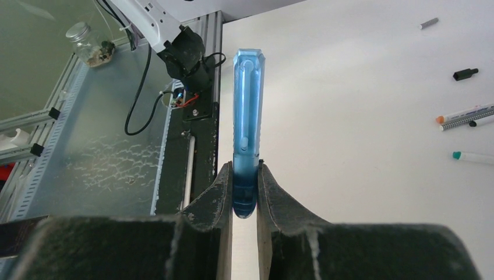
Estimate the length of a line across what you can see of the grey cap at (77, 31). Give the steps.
True size ~ 7.0 cm
Opposite edges: (69, 40), (86, 23)
Size in the image = sqrt((86 - 69)**2 + (40 - 23)**2) = 24 px
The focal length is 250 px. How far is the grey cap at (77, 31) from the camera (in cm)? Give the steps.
Distance from the camera = focal length * true size / size in the image = 250 * 7.0 / 24 = 72.9 cm
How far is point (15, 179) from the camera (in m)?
0.64
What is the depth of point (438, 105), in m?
0.43
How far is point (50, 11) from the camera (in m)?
0.81
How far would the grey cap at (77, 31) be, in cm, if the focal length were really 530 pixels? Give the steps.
Distance from the camera = focal length * true size / size in the image = 530 * 7.0 / 24 = 154.6 cm
